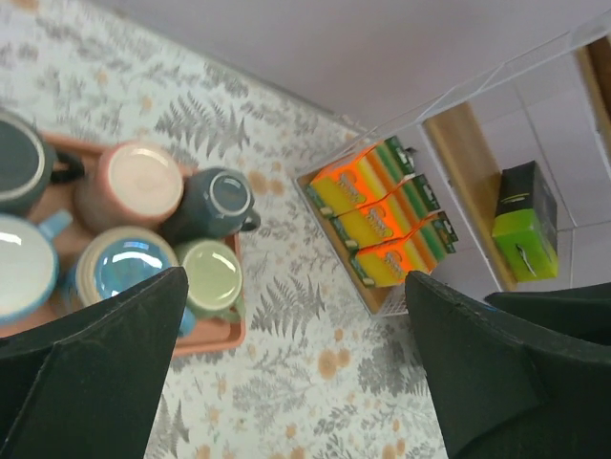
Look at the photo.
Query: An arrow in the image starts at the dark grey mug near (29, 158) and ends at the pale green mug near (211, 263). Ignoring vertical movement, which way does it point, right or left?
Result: right
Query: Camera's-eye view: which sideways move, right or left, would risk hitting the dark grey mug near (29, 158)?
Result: left
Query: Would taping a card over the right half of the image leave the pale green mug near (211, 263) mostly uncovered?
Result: yes
